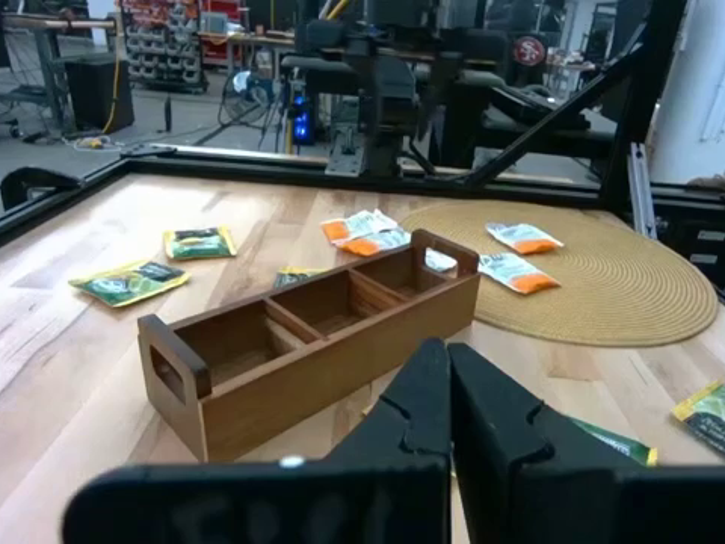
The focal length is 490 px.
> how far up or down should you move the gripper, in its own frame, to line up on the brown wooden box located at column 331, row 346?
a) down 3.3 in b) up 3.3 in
a
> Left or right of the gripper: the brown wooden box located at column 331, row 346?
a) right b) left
b
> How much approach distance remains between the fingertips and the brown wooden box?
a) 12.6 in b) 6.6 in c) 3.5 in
b
